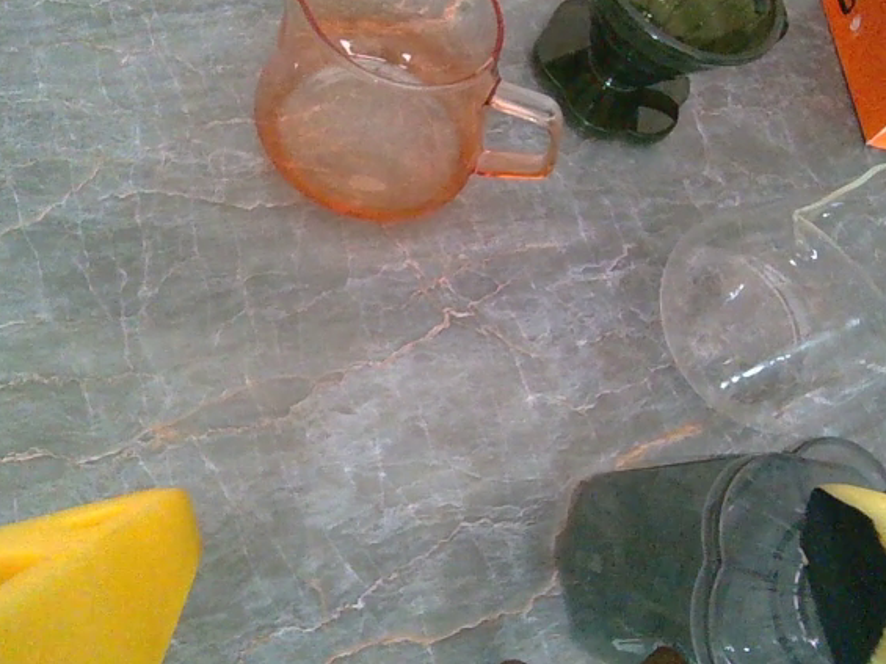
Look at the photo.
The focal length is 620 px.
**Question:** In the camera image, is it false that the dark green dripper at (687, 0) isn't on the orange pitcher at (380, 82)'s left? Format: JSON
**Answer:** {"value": "no"}

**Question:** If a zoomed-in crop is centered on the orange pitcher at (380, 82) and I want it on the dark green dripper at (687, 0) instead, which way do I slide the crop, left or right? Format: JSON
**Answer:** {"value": "right"}

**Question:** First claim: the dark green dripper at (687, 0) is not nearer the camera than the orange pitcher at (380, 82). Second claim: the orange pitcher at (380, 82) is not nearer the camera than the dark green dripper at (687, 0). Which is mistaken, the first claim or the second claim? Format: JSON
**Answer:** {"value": "the second claim"}

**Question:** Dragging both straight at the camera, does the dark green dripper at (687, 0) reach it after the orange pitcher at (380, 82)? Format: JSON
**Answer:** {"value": "yes"}

